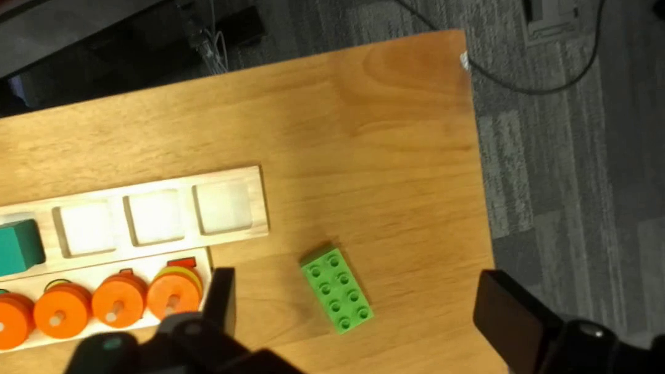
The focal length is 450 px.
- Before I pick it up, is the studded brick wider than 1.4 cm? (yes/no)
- yes
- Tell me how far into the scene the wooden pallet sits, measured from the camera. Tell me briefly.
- Roughly 34.1 cm from the viewpoint.
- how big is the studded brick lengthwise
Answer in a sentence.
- It measures roughly 6.7 cm.
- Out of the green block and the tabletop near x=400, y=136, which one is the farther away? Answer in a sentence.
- The tabletop is the farther one.
